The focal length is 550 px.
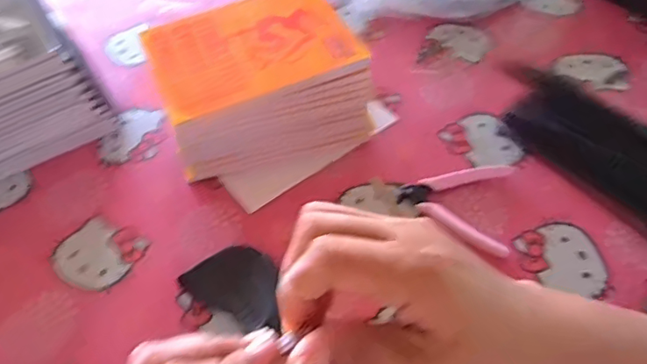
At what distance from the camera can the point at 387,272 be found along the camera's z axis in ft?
0.65

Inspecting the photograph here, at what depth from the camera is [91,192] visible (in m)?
0.56

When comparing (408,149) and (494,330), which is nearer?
(494,330)

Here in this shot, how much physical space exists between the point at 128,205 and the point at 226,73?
0.17 meters

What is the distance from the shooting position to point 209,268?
0.48m

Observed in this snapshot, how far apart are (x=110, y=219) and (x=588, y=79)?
0.56 m

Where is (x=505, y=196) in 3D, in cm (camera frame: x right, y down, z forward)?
(17.9, 1.4, 54.0)

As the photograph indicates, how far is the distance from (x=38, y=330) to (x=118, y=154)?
203 millimetres

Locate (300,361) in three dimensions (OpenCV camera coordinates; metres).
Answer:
(-0.008, 0.065, 0.196)

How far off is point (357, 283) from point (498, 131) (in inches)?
17.34

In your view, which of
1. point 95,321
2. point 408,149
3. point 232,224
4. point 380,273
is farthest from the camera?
point 408,149

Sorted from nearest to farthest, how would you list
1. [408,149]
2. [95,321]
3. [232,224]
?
1. [95,321]
2. [232,224]
3. [408,149]

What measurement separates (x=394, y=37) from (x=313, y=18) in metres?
0.16

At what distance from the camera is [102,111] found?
23.50 inches

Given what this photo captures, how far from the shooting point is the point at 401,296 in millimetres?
200

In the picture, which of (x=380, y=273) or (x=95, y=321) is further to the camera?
(x=95, y=321)

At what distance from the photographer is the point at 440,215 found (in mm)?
517

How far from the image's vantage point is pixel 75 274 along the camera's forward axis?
0.50 m

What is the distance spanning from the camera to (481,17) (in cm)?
68.2

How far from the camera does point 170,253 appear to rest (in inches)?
20.51

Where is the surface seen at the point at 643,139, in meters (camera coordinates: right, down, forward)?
(0.316, -0.041, 0.547)

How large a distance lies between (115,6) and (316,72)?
0.41m

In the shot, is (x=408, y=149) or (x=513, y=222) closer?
(x=513, y=222)
